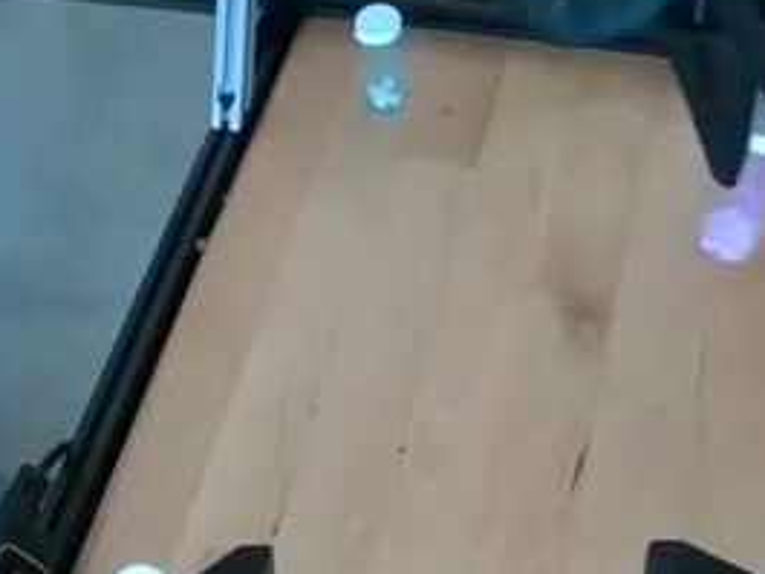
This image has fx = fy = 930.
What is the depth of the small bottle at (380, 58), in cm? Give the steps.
True span ≈ 6.6 cm
Edges: (375, 4), (386, 110)
Span in the image = √((386 − 375)² + (110 − 4)²) = 107 px
Depth = focal length × true span / span in the image = 930 × 6.6 / 107 = 57.4 cm
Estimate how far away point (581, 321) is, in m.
0.50
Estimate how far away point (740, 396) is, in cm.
47.4
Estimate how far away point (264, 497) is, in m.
0.48
